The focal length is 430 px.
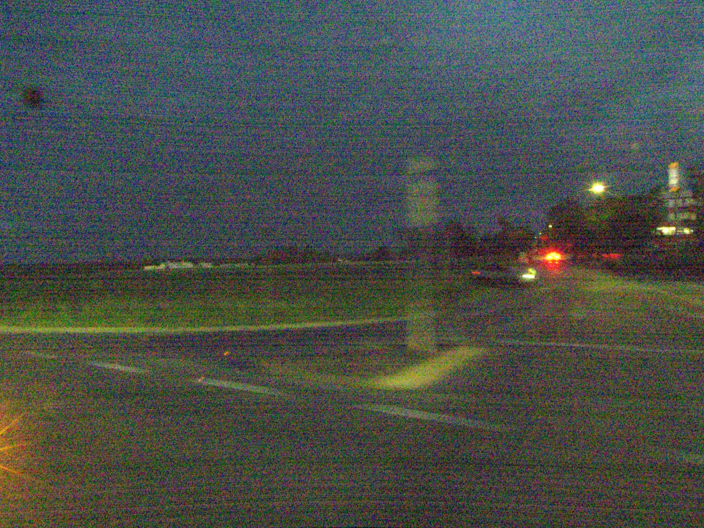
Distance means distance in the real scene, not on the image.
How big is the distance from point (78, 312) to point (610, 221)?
46.2 metres

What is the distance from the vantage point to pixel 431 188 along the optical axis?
338 inches

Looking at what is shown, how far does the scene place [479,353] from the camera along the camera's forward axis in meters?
8.63

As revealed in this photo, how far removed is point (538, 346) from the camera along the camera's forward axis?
931cm

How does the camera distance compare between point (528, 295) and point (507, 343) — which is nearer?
point (507, 343)

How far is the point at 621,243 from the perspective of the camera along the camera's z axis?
43.7 m

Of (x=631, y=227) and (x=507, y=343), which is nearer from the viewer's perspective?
(x=507, y=343)

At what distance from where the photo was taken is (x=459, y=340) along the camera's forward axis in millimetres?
9839

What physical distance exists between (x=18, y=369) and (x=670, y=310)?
63.0 feet

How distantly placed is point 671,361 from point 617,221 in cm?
4495

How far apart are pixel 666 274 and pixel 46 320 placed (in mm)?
44619

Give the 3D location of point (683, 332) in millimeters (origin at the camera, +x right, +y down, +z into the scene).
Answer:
(8350, 1667, 10693)

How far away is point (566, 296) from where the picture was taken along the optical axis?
77.2ft

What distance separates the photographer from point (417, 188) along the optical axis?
8.25 m

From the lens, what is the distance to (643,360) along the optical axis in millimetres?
7643

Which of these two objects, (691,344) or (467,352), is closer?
(467,352)

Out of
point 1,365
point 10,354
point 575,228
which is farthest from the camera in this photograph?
point 575,228

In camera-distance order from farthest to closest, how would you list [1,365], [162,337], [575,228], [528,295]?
[575,228], [528,295], [162,337], [1,365]

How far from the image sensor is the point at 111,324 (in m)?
13.5

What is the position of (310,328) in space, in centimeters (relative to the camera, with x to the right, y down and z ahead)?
(-131, 195, 1368)

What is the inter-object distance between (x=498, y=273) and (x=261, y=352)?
2650 centimetres

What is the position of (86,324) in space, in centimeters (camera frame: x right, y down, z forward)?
(-829, 182, 1360)

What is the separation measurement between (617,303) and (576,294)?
5737 mm
